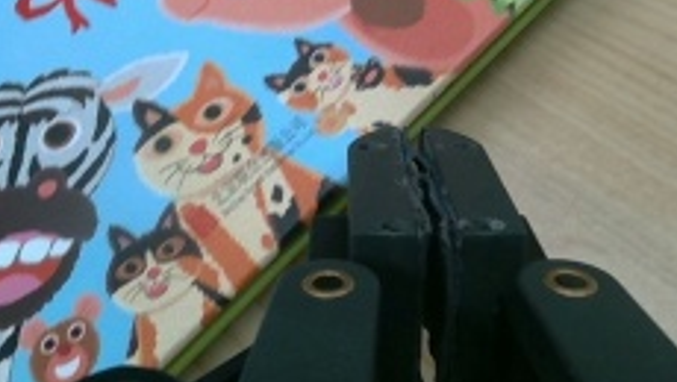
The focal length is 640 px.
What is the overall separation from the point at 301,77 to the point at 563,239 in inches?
2.29

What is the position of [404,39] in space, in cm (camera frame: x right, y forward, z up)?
(1.3, 12.1, 2.9)

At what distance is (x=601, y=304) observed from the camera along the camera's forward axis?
6.4 cm

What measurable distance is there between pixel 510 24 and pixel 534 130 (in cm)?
2.3

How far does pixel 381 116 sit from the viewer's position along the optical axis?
115mm

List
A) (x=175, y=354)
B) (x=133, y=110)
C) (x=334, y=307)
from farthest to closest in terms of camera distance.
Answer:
(x=133, y=110)
(x=175, y=354)
(x=334, y=307)

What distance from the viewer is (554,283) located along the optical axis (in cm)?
6.8

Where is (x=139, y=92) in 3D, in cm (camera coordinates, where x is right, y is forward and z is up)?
(-3.9, 12.6, 2.0)

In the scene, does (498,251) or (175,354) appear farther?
(175,354)

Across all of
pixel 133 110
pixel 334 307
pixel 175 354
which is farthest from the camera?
pixel 133 110

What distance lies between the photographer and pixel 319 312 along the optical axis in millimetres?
62

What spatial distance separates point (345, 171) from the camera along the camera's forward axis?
111 mm

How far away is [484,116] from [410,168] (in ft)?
0.182

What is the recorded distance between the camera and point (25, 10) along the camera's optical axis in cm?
14.2

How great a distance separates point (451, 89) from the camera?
120mm

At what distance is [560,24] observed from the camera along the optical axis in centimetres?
14.0

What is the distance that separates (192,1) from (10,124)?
44 millimetres

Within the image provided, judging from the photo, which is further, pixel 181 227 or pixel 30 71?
pixel 30 71

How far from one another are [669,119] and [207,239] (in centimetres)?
9.3

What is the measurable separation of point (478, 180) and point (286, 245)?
4.1cm

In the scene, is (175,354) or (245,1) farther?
(245,1)

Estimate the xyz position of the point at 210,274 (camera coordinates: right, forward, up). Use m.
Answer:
(-0.021, 0.108, -0.014)

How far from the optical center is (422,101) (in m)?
0.115
